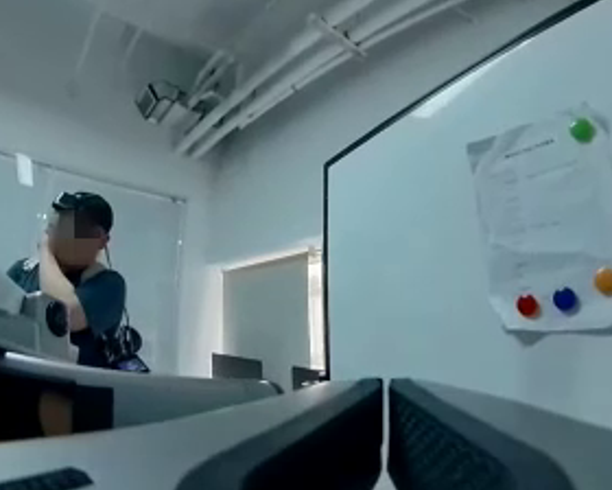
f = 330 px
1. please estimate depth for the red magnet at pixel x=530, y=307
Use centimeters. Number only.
37
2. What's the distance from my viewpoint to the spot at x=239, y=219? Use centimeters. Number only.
287
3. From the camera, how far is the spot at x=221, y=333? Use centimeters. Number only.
307
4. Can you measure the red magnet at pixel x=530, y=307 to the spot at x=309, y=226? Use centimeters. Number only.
180
